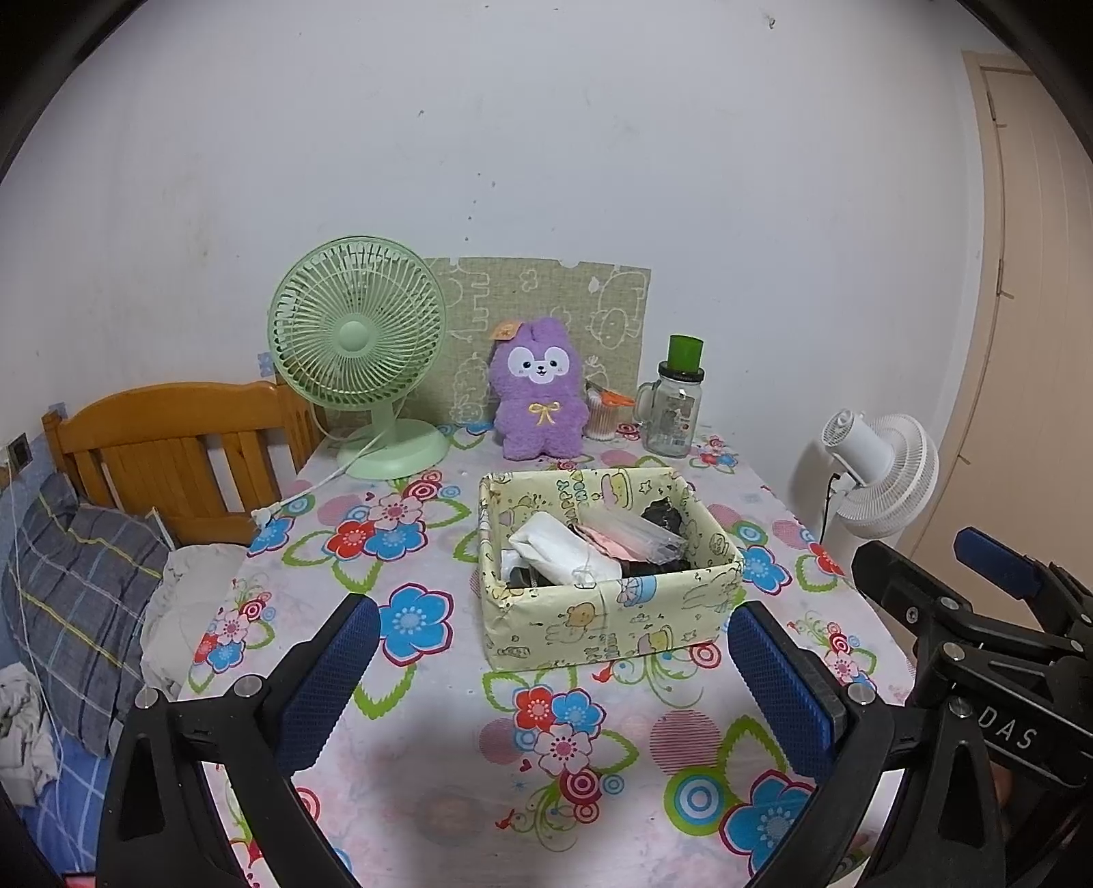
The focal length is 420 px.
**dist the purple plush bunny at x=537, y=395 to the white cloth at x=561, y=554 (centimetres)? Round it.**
Straight line: 33 centimetres.

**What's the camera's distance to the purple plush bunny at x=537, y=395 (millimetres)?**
Maybe 587 millimetres.

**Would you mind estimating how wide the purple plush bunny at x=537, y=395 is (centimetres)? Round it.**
roughly 13 centimetres

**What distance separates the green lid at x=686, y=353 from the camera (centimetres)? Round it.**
57 centimetres.

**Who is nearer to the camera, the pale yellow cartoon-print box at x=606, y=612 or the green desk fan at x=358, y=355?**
The pale yellow cartoon-print box, I think.

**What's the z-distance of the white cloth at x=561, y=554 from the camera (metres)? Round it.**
Roughly 0.30 metres.

